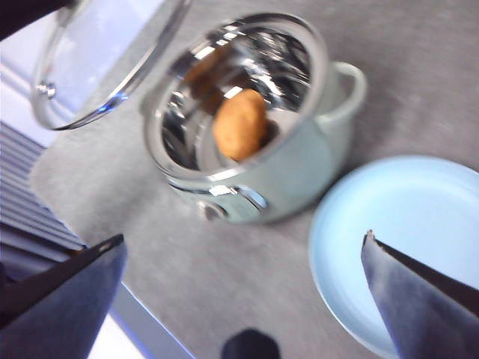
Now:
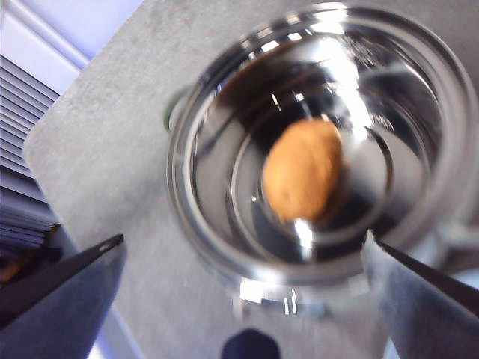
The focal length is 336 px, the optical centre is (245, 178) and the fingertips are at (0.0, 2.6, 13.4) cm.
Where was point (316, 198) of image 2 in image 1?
[250, 138]
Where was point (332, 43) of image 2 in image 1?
[246, 44]
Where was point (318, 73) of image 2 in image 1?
[245, 69]
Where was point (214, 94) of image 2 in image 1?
[176, 80]
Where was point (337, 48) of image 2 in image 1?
[250, 48]
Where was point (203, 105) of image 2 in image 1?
[168, 89]
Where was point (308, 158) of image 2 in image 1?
[240, 111]
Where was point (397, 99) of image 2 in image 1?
[295, 73]
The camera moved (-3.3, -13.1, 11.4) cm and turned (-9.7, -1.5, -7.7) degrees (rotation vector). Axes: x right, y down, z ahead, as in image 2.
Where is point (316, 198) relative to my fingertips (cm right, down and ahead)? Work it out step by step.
Same point in image 1: (250, 138)
Lens distortion: small
With the camera's turn undone = (250, 138) rotated by (9.7, 1.5, 7.7) degrees = (269, 80)
Parallax in y = 80 - 198 = -118 px
Pixels from centre = 80 - 178 = -98 px
Depth = (focal length · move down - pixels from centre · move ahead) / parallax = (336 · (-13.1) - (-98) · 11.4) / (-118) = (-4401.6 - (-1117.2)) / (-118) = -3284.4 / (-118) = 27.8 cm
Right of the camera = (x - centre x) · depth / focal length = (316 - 245) · 27.8 / 336 = 5.9 cm
Down from the camera = (y - centre y) · depth / focal length = (198 - 178) · 27.8 / 336 = 1.7 cm
From the fingertips = (right, down, depth) - fingertips = (5.9, 1.7, 27.8) - (0.0, 2.6, 13.4) = (5.9, -0.9, 14.4) cm
Between the fingers? no
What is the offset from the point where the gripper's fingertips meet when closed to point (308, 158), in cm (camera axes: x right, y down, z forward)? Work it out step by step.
Same point in image 1: (240, 111)
Lens distortion: small
With the camera's turn undone = (240, 111) rotated by (9.7, 1.5, 7.7) degrees = (262, 50)
Parallax in y = 50 - 158 = -108 px
Pixels from centre = 50 - 178 = -128 px
Depth = (focal length · move down - pixels from centre · move ahead) / parallax = (336 · (-13.1) - (-128) · 11.4) / (-108) = (-4401.6 - (-1459.2)) / (-108) = -2942.4 / (-108) = 27.2 cm
Right of the camera = (x - centre x) · depth / focal length = (308 - 245) · 27.2 / 336 = 5.1 cm
Down from the camera = (y - centre y) · depth / focal length = (158 - 178) · 27.2 / 336 = -1.6 cm
From the fingertips = (right, down, depth) - fingertips = (5.1, -1.6, 27.2) - (0.0, 2.6, 13.4) = (5.1, -4.2, 13.8) cm
Between the fingers? no
